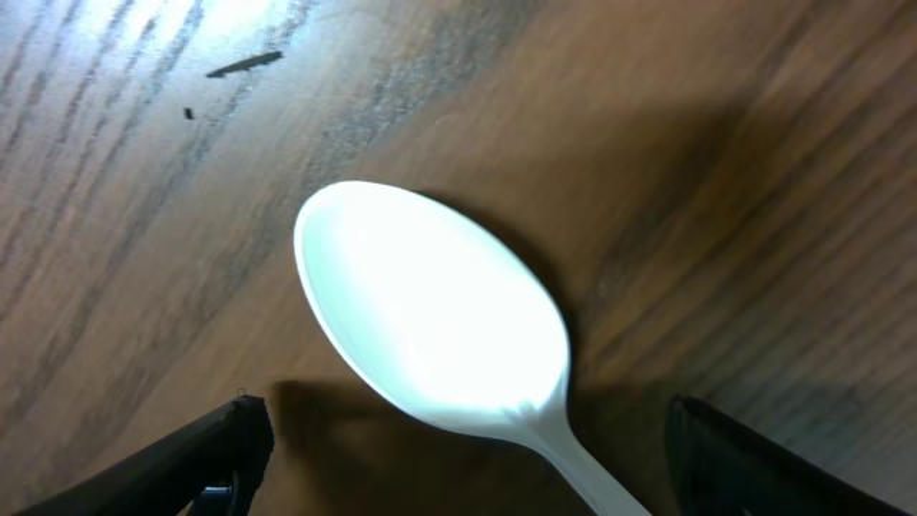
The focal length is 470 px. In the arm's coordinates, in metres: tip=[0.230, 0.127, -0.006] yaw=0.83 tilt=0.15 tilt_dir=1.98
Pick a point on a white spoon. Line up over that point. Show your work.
White spoon: at (437, 314)
Spot straight below the gripper: (455, 406)
Offset right in the image ~ -0.004 m
Offset up in the image ~ 0.021 m
Image right, in the arm's axes = (cos(yaw), sin(yaw)) = (cos(0.83), sin(0.83)) = (0.675, 0.738)
Image up, in the arm's axes = (-sin(yaw), cos(yaw)) = (-0.738, 0.675)
Move = offset right * image right + offset up * image up = -0.004 * (0.675, 0.738) + 0.021 * (-0.738, 0.675) = (-0.018, 0.011) m
Goal = tip + move = (0.230, 0.127) + (-0.018, 0.011) = (0.212, 0.138) m
Distance to move = sqrt((-0.018)**2 + 0.011**2) = 0.021 m
Lined up before the move (within 0.02 m)? 0.021 >= 0.02, so no
